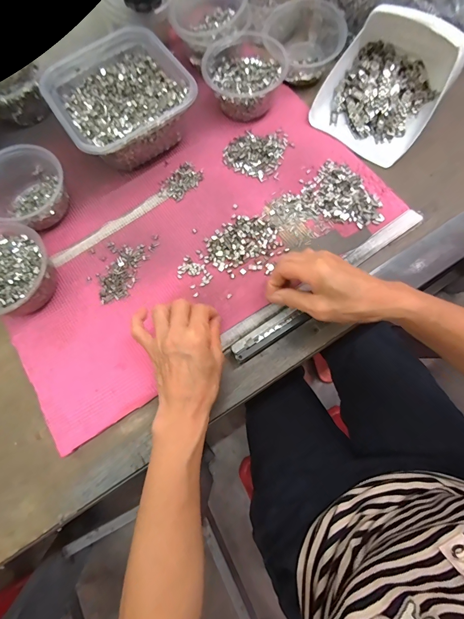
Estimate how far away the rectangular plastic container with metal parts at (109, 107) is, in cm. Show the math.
Edge pixels: (67, 134), (180, 63)
Real size ≈ 18.9 cm
Apparent size = √((180 − 67)² + (134 − 63)²) = 133 px
Focal length ≈ 320 px
Depth = focal length × real size ÷ apparent size = 320 × 18.9 ÷ 133 = 45.5 cm
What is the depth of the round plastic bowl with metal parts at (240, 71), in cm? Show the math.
Edge pixels: (244, 31), (244, 122)
Real size ≈ 13.2 cm
Apparent size = 122 − 31 = 91 px
Depth = focal length × real size ÷ apparent size = 320 × 13.2 ÷ 91 = 46.4 cm
